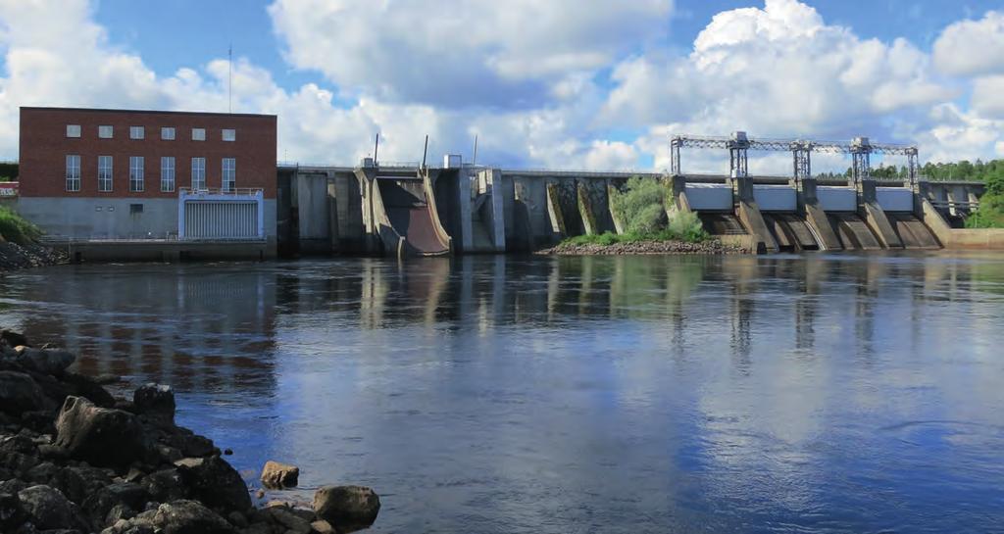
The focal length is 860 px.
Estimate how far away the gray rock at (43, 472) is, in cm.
719.5
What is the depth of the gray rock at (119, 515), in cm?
687.1
